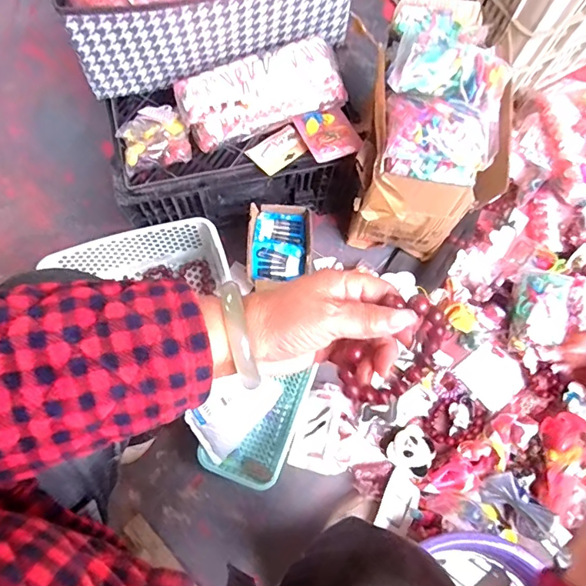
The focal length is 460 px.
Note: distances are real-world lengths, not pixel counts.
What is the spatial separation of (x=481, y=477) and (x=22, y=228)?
2.990ft

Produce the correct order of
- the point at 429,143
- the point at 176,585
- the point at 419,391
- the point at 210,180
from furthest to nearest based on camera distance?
1. the point at 419,391
2. the point at 210,180
3. the point at 429,143
4. the point at 176,585

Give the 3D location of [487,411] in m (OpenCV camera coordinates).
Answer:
(0.321, 0.196, 0.762)

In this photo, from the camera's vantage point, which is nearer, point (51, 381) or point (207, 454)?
point (51, 381)

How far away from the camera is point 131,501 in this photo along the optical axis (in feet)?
2.417

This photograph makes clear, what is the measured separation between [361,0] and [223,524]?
1085 mm

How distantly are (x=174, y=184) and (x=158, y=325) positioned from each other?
465 mm

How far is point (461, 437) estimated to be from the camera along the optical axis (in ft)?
2.480

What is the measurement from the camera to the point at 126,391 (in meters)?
0.270

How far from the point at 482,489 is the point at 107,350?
68.6 cm

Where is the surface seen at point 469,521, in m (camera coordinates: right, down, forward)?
(0.272, 0.351, 0.708)

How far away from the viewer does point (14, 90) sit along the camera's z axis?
956mm

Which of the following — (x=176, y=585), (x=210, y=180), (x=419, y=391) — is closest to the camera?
(x=176, y=585)

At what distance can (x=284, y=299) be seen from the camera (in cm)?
29.1

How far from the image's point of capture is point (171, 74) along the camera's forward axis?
688 millimetres

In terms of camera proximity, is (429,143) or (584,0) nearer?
(429,143)

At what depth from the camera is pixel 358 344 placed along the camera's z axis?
324mm

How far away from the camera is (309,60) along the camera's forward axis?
0.664 metres

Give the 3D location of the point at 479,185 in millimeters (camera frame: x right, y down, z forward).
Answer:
(259, -149, 648)

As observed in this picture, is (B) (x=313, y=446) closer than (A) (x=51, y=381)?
No

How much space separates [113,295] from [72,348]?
41 mm

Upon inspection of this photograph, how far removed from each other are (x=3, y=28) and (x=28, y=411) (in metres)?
1.090

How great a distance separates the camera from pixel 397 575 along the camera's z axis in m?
0.313
